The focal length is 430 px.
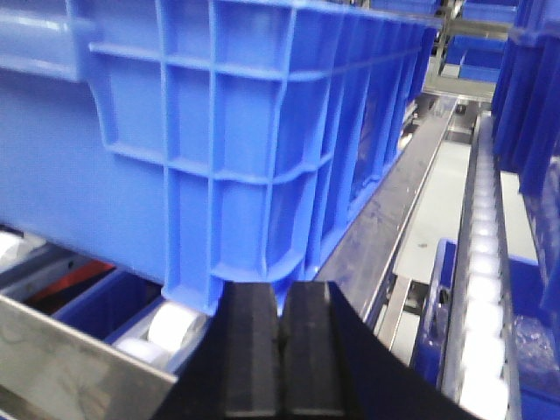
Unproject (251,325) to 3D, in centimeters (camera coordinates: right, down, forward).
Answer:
(-0.6, 2.7, 9.1)

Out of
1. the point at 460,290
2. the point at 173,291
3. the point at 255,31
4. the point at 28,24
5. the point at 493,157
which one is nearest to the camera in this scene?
the point at 255,31

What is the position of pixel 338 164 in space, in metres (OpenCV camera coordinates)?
(0.040, -0.022, 0.294)

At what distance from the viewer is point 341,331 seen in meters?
0.09

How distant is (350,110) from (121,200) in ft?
0.51

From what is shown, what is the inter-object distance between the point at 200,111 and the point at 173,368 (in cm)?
14.8

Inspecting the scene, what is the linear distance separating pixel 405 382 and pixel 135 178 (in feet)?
0.65

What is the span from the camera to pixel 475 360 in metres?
0.26

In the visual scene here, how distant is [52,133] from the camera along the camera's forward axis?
248mm

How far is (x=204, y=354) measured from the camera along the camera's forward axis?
82mm

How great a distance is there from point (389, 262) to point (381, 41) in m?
0.16

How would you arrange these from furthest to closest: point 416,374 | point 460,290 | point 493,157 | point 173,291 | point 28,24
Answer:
point 493,157, point 460,290, point 173,291, point 28,24, point 416,374

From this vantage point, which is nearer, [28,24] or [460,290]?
[28,24]

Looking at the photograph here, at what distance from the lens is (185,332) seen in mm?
249

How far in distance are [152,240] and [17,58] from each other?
0.385 feet

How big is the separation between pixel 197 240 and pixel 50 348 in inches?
3.27

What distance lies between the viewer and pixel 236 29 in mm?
177

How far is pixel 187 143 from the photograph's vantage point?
21.1 centimetres

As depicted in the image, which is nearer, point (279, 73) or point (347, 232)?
point (279, 73)

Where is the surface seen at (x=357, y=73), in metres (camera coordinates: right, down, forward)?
(0.050, -0.077, 0.274)

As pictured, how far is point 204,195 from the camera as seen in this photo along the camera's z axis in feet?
0.72

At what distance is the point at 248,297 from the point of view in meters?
0.10

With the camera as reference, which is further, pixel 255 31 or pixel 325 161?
pixel 325 161
